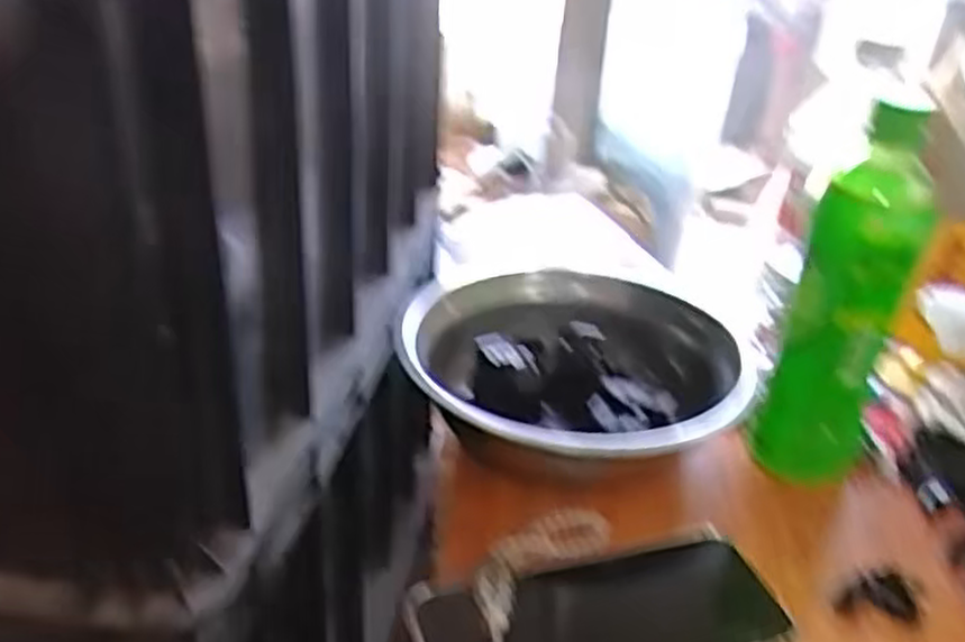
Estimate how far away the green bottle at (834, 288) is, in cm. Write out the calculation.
Edges: (911, 98), (786, 480)
True size ≈ 21.4 cm
Size in pixels = √((911 − 786)² + (480 − 98)²) = 402 px
Focal length ≈ 890 px
Distance from the camera = focal length × true size / size in pixels = 890 × 21.4 / 402 = 47.4 cm
